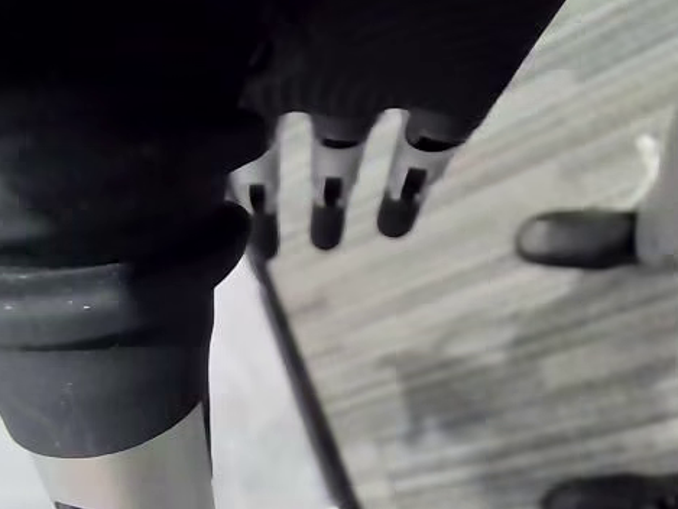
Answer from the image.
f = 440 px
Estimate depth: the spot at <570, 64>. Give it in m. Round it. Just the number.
0.59
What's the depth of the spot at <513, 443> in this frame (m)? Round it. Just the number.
0.56
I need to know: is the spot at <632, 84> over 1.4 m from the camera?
No
